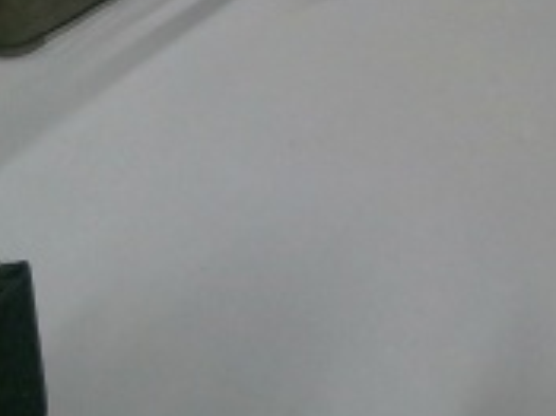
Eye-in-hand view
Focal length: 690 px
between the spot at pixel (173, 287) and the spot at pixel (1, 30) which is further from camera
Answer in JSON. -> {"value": "spot at pixel (1, 30)"}
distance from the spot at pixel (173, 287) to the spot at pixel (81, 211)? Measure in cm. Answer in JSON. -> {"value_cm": 3.5}
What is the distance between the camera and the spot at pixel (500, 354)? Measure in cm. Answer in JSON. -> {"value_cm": 15.7}
